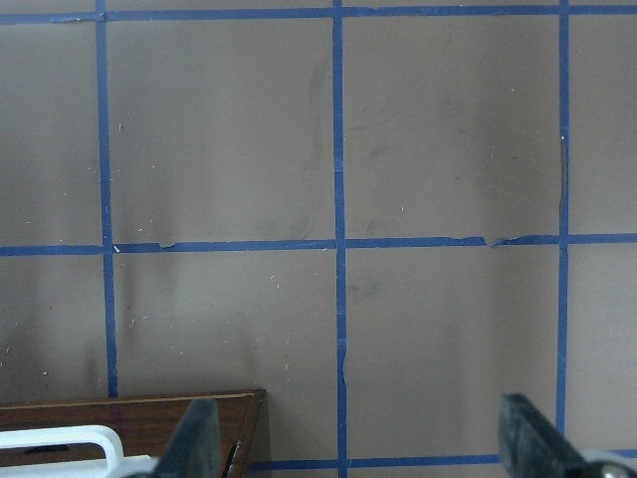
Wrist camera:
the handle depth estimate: 35.0 cm.
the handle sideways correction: 18.0 cm to the left.
